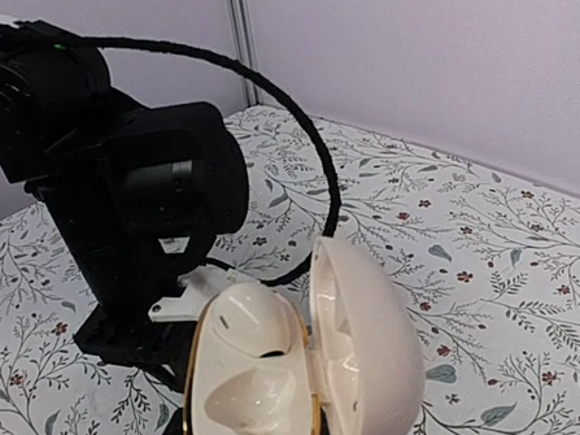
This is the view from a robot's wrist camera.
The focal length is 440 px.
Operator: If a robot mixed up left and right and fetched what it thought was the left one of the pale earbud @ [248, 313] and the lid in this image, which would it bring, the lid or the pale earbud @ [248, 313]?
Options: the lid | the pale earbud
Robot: the lid
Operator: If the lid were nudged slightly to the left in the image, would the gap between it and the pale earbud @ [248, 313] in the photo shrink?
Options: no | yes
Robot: yes
